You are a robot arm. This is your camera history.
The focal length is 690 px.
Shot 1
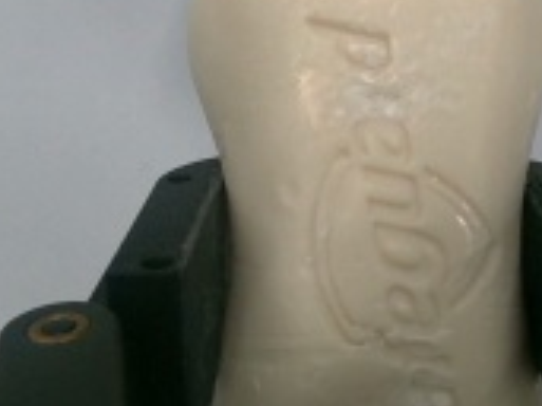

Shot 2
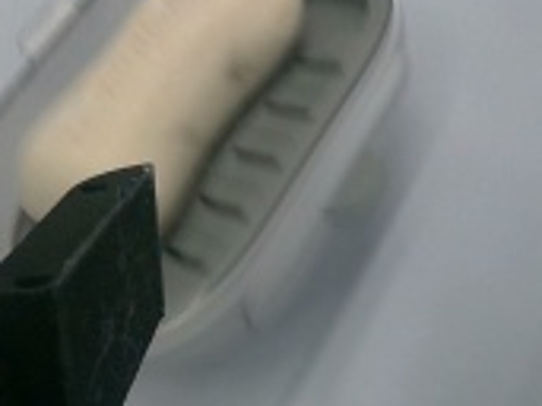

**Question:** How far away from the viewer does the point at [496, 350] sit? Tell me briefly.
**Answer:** Close to 0.207 meters.

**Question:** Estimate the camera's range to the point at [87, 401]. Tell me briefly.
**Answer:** Somewhere near 0.082 meters.

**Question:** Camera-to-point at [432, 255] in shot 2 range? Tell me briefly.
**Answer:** Looks like 0.219 meters.

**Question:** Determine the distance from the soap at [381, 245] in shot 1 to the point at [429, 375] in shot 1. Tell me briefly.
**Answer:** It comes to 0.018 meters.

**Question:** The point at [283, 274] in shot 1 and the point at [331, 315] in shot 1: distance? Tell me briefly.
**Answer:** Straight line: 0.008 meters.

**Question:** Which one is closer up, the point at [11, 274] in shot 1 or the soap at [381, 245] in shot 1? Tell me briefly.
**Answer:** The soap at [381, 245] in shot 1, I think.

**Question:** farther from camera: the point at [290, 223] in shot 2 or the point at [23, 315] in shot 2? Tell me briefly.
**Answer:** The point at [290, 223] in shot 2.

